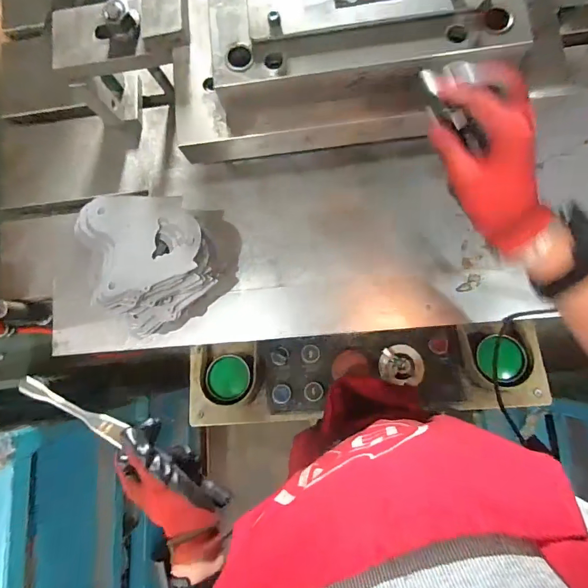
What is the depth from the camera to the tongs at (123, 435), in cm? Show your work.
Edges: (25, 376), (228, 502)
True size across the line of sight ~ 25.9 cm
Size in pixels = sqrt((228 - 25)**2 + (502 - 376)**2) = 239 px
Focal length ~ 400 px
Distance = focal length * true size / size in pixels = 400 * 25.9 / 239 = 43.3 cm
